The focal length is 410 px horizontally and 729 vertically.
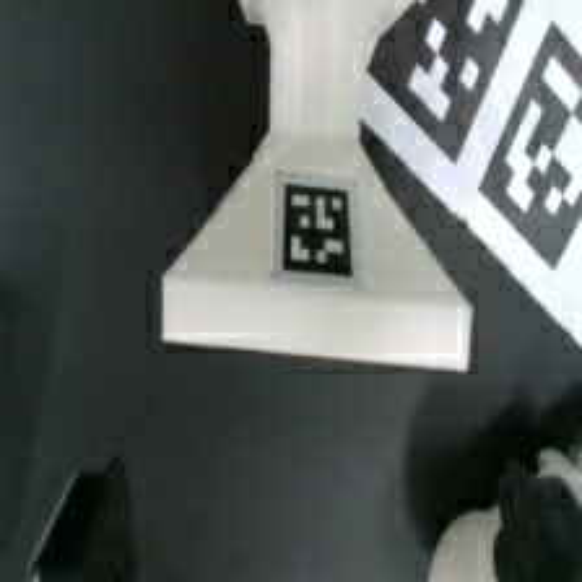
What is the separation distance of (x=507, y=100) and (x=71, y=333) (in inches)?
8.71

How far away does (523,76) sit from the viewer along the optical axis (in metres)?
0.181

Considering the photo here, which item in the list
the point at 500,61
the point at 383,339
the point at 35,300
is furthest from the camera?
the point at 35,300

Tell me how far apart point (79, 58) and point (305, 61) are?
0.352 ft

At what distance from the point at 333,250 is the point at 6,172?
0.165 meters

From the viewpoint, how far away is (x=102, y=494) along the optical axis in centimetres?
7.5

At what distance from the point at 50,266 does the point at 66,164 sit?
0.107 feet

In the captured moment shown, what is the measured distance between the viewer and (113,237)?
0.200 meters

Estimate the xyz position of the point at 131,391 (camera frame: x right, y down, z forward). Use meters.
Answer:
(-0.088, 0.032, 0.222)

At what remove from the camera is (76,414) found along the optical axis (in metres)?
0.226

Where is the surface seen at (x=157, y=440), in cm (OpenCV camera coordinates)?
(-7.7, 4.8, 23.0)

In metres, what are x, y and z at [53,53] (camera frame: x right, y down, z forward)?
(-0.105, -0.057, 0.179)

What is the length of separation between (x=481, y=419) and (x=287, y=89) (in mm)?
158

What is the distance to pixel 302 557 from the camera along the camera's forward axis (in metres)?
0.252

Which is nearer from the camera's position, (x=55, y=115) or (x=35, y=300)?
(x=55, y=115)

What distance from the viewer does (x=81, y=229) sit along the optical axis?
0.199m

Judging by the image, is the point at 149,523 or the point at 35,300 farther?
the point at 149,523

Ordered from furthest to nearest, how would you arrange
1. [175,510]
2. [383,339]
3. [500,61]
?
[175,510] → [500,61] → [383,339]

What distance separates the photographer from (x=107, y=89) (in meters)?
0.183

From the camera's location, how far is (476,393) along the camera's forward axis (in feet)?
0.731

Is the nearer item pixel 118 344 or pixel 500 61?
pixel 500 61

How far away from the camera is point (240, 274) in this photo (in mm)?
115

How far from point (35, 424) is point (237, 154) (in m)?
0.145
